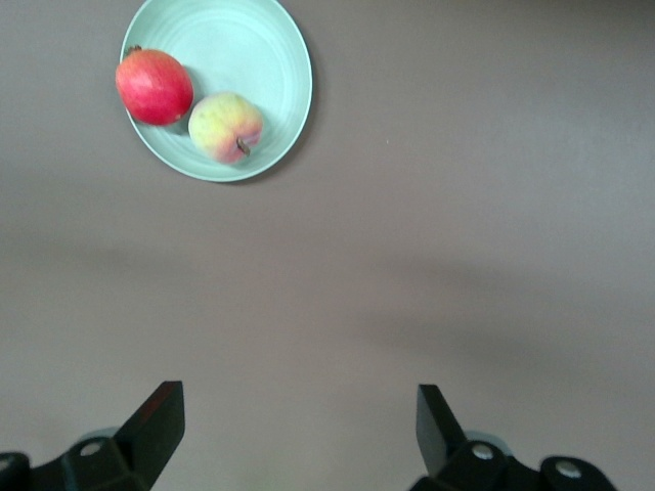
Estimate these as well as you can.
Q: Tell me the distance from the camera to point <505, 179>. Tell me briefly.
A: Point <505, 179> is at a depth of 49.8 centimeters.
Q: Would point <144, 271> be more than 31 centimeters from the camera in this shot? Write 1 for yes and 0 for no.
A: 1
Q: Identify the one closer to the camera: point <447, 41> or point <559, 449>. Use a full sentence.
A: Weighing point <447, 41> against point <559, 449> for camera distance, the nearer is point <447, 41>.
Q: From this vantage point, how far off is point <590, 226>? Use a full sentence.
A: The estimated depth of point <590, 226> from the camera is 50.7 centimeters.
Q: So how far away from us is point <93, 112> in this picture? Use a full sentence.
A: From the viewpoint of this photo, point <93, 112> is 49.5 centimeters away.
Q: Depth estimate for point <244, 240>, please. Tell me briefly.
A: The distance between the lens and point <244, 240> is 52.4 centimeters.
